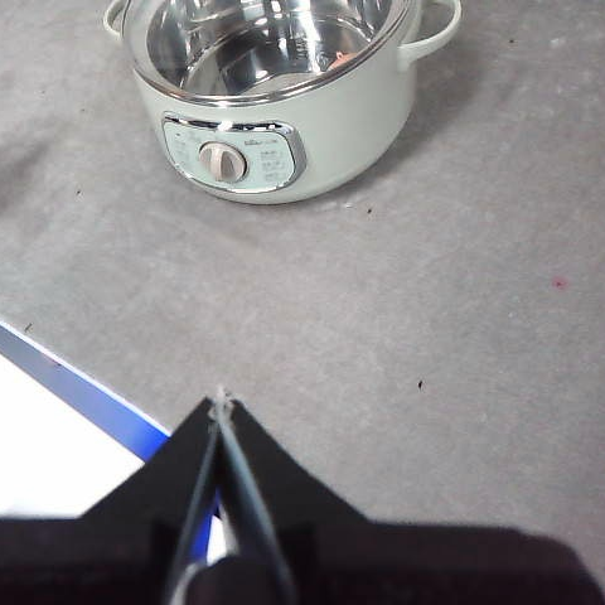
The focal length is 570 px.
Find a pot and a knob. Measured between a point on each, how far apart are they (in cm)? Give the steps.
Pot: pixel (275, 100), depth: about 40.4 cm
Knob: pixel (222, 160), depth: about 44.1 cm
Gap in the image plane: about 5.0 cm
Depth gap = 44.1 - 40.4 = 3.7 cm
Straight-line distance = sqrt(gap in the image plane^2 + depth gap^2) = sqrt(5.0^2 + 3.7^2) = 6.2 cm
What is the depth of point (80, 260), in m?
0.545
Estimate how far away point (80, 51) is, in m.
0.700
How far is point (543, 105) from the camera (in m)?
0.504
